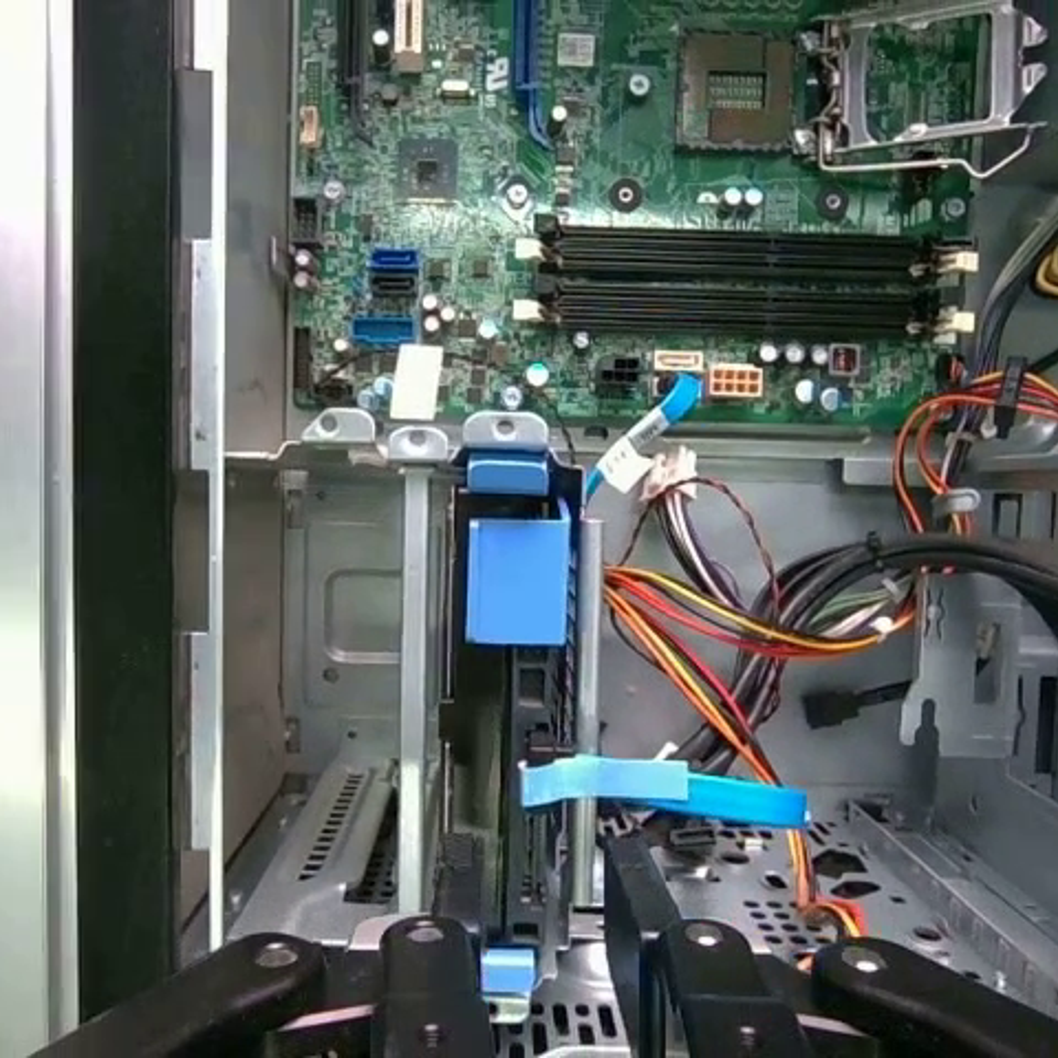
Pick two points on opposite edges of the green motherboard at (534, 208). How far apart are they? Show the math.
Actual size ≈ 24.0 cm
Opposite edges: (294, 203), (966, 217)
Size in the image = √((966 − 294)² + (217 − 203)²) = 672 px
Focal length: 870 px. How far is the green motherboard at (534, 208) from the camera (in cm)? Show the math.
Depth = focal length × actual size / size in the image = 870 × 24.0 / 672 = 31.1 cm
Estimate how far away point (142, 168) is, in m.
0.159
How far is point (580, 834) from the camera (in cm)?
19.4
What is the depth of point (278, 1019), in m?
0.098
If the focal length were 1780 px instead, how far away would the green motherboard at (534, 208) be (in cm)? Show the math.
Depth = focal length × actual size / size in the image = 1780 × 24.0 / 672 = 63.6 cm
